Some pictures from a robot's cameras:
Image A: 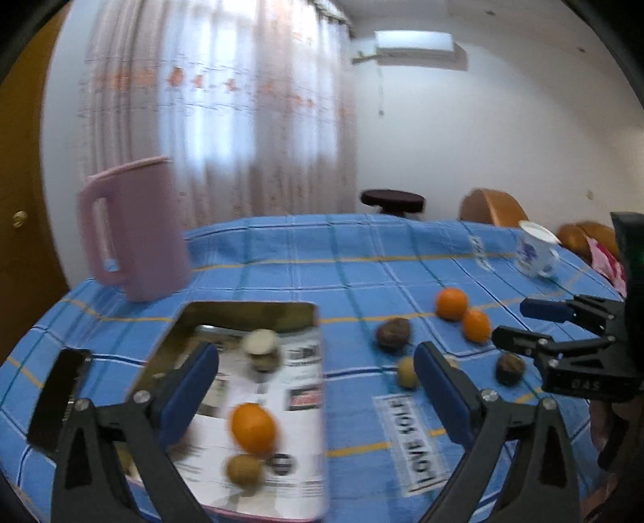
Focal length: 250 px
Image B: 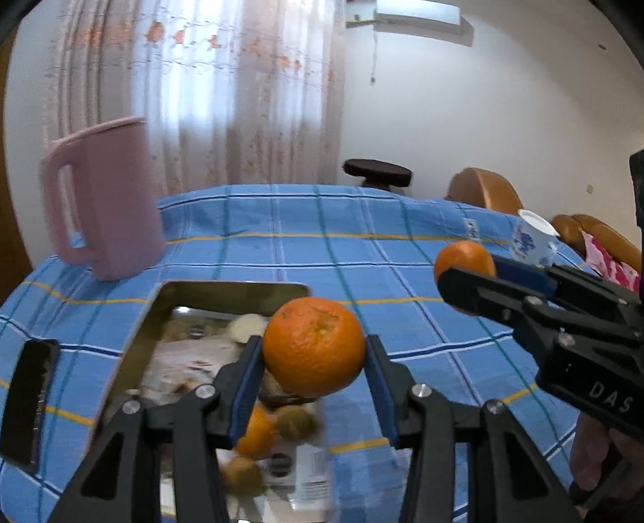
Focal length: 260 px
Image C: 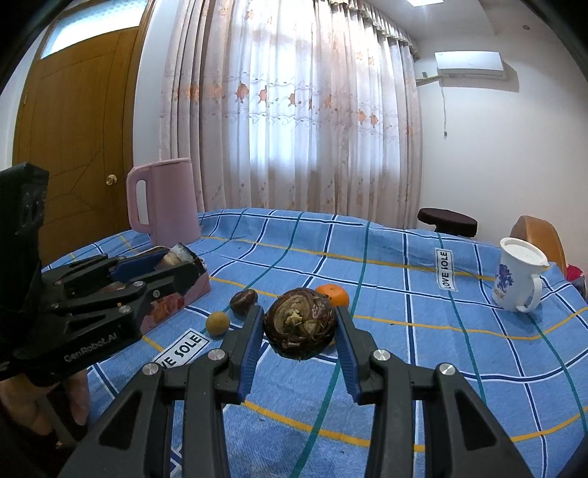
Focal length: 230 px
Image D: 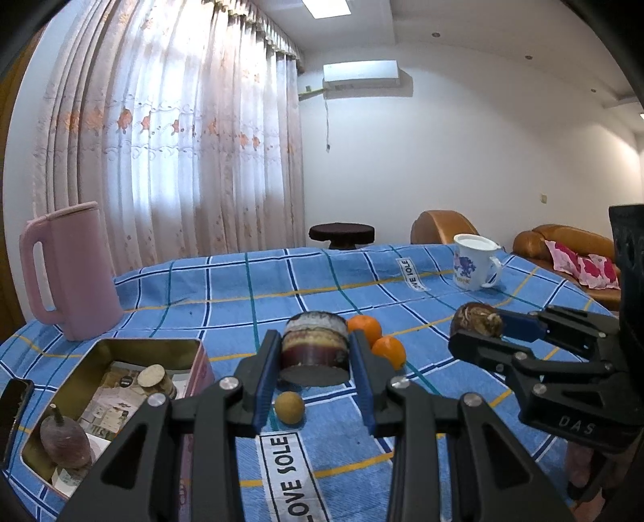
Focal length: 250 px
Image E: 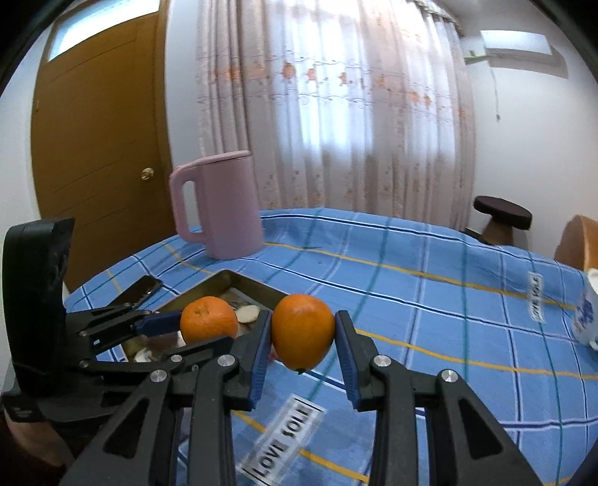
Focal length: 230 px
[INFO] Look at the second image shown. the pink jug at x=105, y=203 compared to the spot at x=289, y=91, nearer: the pink jug at x=105, y=203
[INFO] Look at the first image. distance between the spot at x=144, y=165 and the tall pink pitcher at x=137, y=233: 10 centimetres
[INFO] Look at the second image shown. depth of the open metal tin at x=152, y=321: 19 centimetres
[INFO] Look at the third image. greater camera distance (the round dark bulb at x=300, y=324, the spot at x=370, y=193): the spot at x=370, y=193
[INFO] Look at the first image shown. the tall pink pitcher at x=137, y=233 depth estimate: 28 centimetres
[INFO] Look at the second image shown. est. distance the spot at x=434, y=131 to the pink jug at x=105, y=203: 260 centimetres
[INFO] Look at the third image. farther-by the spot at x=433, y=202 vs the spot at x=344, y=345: 204 centimetres
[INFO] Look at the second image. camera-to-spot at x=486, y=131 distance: 190 centimetres
